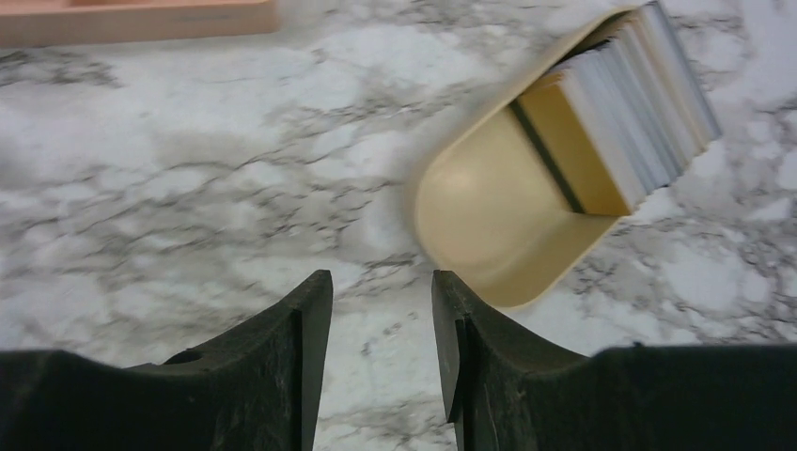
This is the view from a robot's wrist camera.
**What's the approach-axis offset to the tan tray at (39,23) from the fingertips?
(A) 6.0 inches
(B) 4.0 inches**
(B)

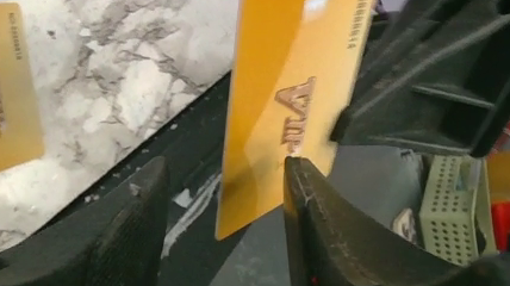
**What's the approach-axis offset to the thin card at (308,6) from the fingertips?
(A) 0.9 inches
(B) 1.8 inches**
(A)

